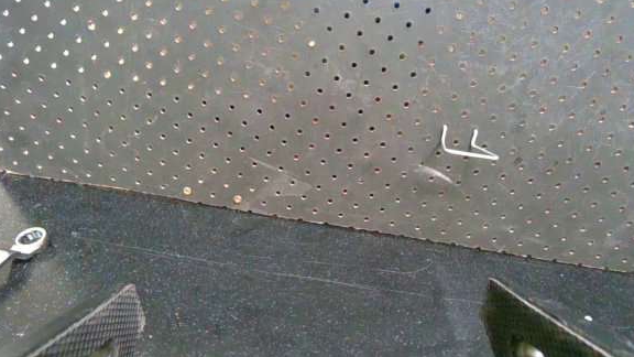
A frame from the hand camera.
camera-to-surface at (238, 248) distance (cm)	31.8
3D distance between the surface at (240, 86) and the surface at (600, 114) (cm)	31.4
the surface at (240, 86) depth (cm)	31.8
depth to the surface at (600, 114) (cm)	31.2
